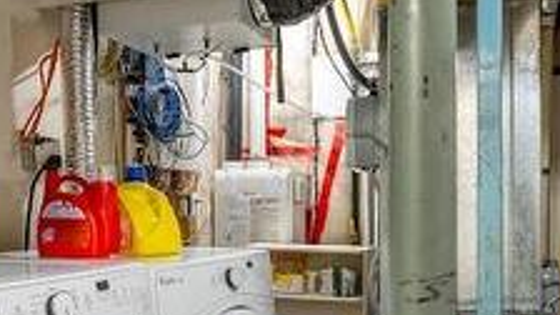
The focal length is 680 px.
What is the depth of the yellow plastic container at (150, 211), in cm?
196.9
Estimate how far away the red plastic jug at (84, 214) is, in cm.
184.4
